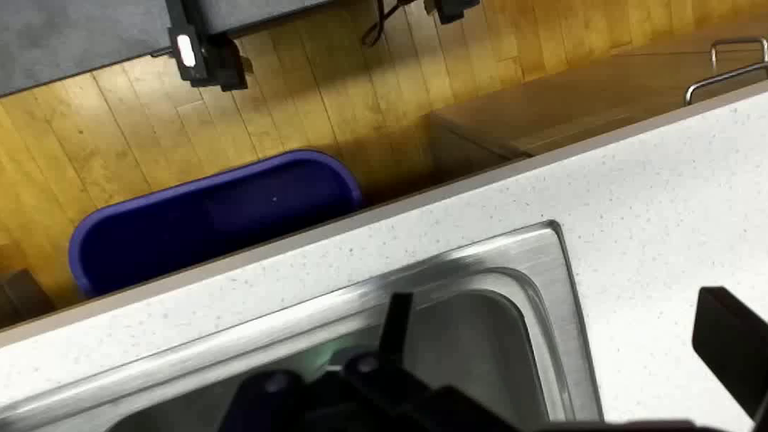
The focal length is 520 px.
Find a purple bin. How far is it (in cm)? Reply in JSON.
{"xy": [217, 214], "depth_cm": 102.5}
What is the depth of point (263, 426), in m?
0.09
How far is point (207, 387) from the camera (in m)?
0.42
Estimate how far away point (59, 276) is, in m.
1.13
